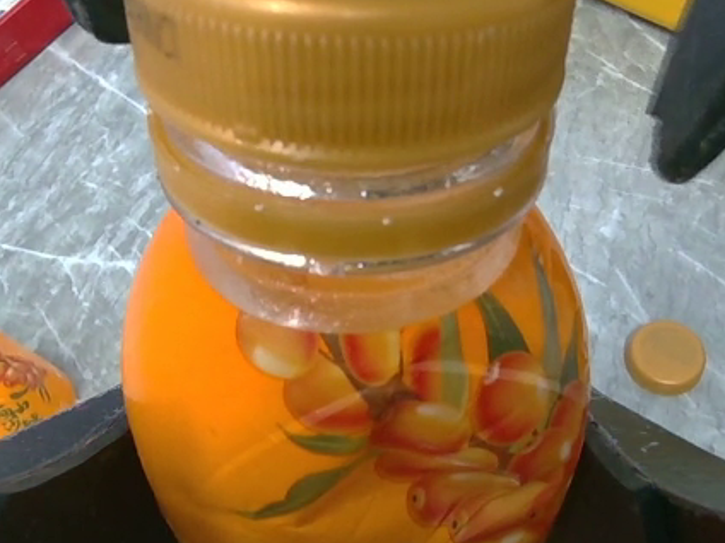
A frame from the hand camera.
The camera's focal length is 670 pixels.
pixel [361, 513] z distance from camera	7.3 centimetres
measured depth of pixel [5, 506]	6.7 centimetres
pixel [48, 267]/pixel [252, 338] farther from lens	Pixel [48, 267]
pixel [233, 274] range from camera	6.4 centimetres
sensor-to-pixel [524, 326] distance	7.1 centimetres
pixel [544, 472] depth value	8.0 centimetres
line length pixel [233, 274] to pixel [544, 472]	4.5 centimetres
